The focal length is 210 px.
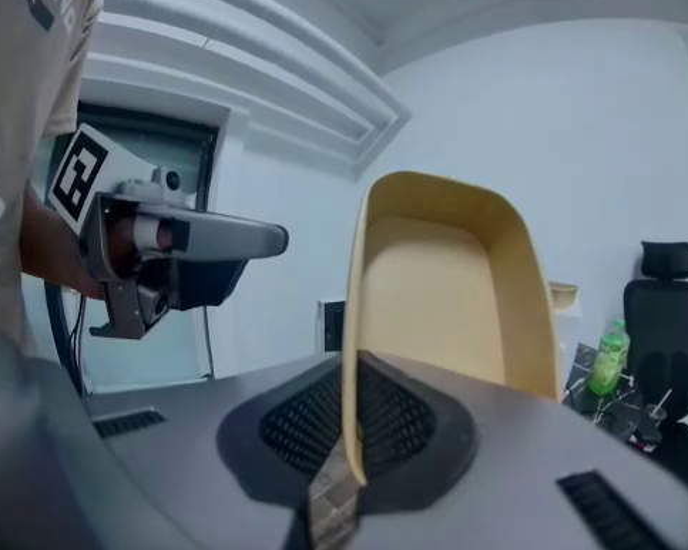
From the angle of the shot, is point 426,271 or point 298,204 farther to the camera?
point 298,204

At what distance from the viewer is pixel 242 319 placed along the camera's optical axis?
117.9 centimetres

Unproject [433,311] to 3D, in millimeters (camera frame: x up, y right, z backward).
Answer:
(-27, 62, -144)

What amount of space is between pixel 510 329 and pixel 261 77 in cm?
153.1

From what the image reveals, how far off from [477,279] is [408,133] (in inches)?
59.77

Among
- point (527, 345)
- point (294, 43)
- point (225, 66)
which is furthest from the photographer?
point (294, 43)

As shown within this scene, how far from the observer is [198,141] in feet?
3.394

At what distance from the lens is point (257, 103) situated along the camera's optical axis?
3.260ft

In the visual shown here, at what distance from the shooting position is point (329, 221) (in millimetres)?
1502

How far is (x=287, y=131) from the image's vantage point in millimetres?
1176

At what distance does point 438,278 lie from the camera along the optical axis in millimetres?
150

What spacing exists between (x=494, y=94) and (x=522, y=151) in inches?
15.94

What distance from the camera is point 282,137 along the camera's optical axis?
3.822ft

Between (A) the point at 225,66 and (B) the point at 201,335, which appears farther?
(B) the point at 201,335

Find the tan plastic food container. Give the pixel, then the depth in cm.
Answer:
(439, 284), 14.9 cm

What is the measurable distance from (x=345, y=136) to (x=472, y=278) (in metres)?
1.732

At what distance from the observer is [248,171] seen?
1071 mm

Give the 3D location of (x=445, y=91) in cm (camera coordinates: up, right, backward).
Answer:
(117.7, 66.2, -100.3)
